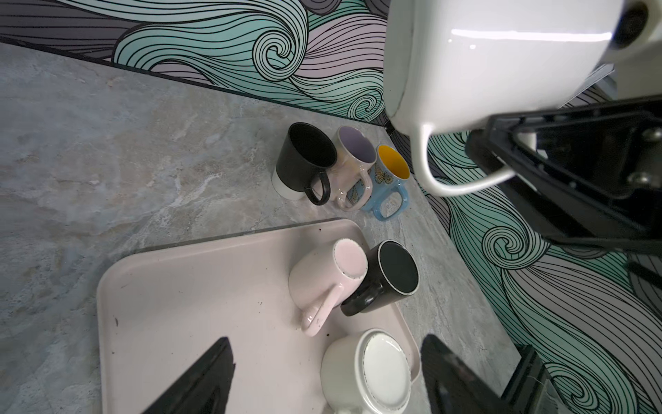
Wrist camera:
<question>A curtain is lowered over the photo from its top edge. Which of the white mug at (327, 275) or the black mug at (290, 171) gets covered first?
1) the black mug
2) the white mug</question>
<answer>1</answer>
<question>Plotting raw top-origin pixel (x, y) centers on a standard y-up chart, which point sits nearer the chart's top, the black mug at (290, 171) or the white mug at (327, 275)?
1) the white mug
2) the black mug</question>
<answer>1</answer>
